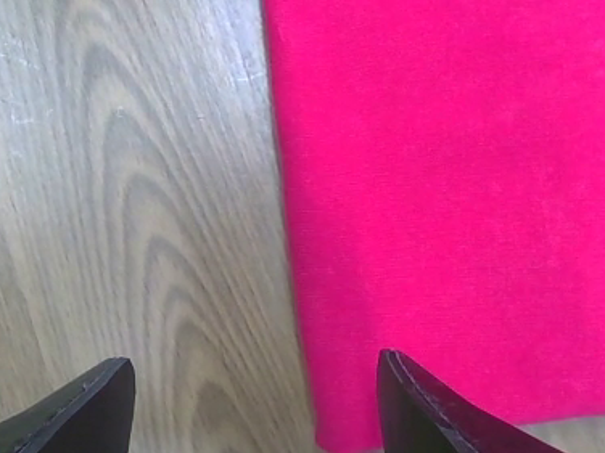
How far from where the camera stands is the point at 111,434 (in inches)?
4.85

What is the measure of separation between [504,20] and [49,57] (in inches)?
5.33

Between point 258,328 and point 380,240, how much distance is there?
45 mm

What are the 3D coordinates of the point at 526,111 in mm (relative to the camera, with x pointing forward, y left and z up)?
(192, -66, 33)

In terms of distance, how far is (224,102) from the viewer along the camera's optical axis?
0.196 m

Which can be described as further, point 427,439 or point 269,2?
point 269,2

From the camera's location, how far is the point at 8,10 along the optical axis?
0.192 meters

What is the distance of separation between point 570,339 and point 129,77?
0.505ft

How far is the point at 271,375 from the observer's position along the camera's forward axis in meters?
0.192

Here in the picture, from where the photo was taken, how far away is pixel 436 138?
0.626 ft

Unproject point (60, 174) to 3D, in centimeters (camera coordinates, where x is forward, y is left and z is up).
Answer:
(19.1, 7.3, 1.6)

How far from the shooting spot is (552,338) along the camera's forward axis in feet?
0.623

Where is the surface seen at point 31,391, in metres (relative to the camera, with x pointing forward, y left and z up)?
(0.187, 0.083, -0.050)

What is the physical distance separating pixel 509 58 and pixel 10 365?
17.5 centimetres

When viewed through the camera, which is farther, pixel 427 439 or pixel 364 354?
pixel 364 354

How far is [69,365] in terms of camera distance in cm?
18.8

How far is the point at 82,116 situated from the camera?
0.192m

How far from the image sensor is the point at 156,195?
0.193m

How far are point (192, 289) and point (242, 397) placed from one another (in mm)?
36

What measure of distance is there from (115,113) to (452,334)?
4.77 inches
